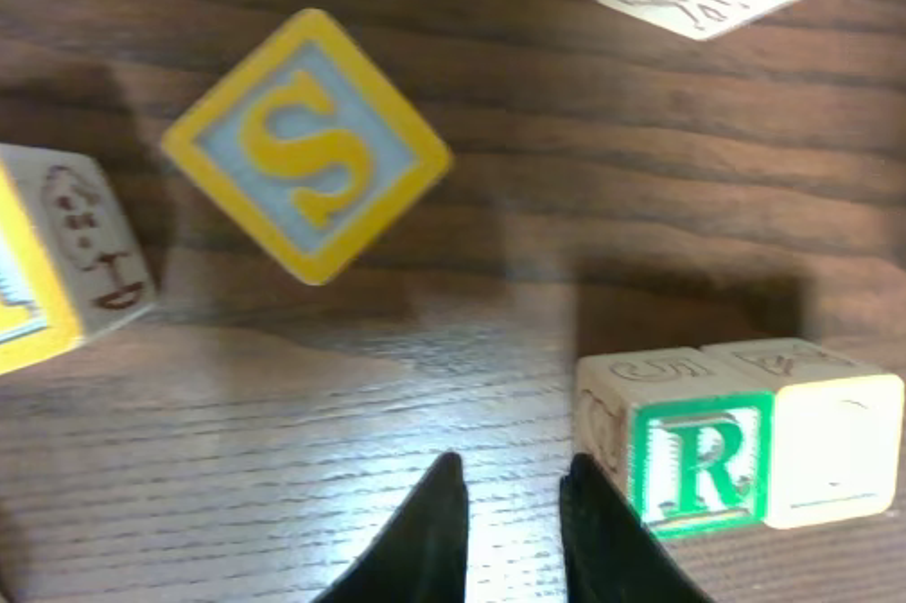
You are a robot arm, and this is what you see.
| the block at (304,144) width estimate | 30 mm |
